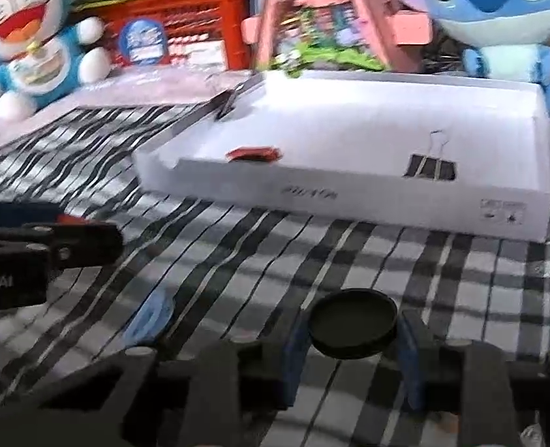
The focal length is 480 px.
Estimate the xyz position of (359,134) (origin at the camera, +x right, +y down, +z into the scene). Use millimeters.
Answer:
(72, -77, 408)

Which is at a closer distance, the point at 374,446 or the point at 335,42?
the point at 374,446

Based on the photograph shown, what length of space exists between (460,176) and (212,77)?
399 millimetres

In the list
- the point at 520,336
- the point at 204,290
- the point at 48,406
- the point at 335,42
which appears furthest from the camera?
the point at 335,42

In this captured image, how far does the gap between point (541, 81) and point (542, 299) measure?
0.893 feet

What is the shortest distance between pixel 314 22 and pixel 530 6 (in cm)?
22.8

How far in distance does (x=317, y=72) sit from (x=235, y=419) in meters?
0.469

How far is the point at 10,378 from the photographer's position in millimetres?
225

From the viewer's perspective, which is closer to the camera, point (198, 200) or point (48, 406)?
point (48, 406)

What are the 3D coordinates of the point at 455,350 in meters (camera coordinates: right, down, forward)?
(0.036, 0.026, 0.091)

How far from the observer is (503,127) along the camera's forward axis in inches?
15.17

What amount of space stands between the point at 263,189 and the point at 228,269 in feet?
0.216

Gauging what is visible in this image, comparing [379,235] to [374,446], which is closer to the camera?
[374,446]

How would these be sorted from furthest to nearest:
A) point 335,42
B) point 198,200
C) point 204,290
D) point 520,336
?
point 335,42
point 198,200
point 204,290
point 520,336

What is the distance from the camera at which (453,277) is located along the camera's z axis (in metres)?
0.243

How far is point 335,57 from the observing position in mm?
490

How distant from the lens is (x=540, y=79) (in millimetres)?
393

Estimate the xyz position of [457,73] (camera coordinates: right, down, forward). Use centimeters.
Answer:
(20.6, -17.2, 51.0)

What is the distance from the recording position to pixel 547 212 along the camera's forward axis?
0.242 metres

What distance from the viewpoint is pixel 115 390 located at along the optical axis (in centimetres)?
7.6

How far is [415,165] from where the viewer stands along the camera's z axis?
0.330 m

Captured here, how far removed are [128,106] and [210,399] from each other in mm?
560

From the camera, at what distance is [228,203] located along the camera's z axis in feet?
1.115
